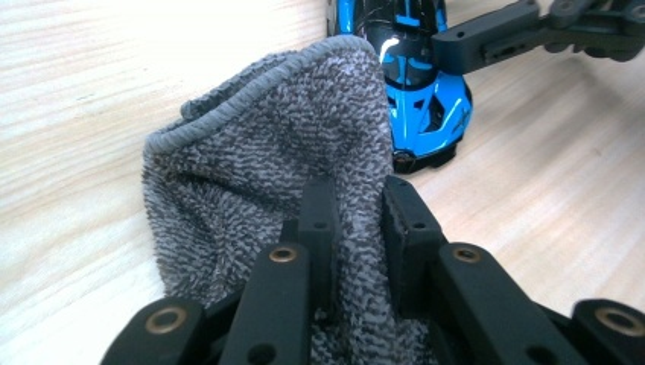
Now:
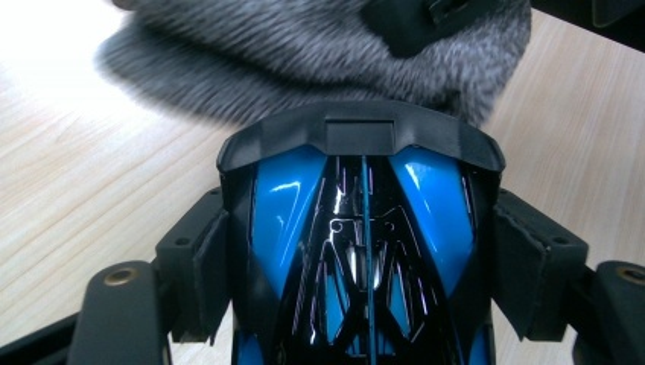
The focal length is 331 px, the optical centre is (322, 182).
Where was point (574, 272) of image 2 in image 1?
on the gripper
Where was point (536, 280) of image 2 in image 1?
on the gripper
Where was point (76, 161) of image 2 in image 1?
out of view
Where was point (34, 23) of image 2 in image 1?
out of view
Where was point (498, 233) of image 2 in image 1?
on the gripper
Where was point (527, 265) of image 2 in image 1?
on the gripper
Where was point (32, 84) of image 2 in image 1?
out of view
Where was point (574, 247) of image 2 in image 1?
on the gripper
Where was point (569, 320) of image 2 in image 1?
on the gripper
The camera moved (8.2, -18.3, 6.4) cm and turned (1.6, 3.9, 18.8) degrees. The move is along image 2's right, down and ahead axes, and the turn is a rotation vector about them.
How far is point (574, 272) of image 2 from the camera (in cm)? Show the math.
Match in image 1: it moves with the camera, so can't triangulate
Estimated depth ≈ 5.9 cm
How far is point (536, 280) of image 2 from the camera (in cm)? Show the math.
Match in image 1: it moves with the camera, so can't triangulate
Estimated depth ≈ 6.2 cm
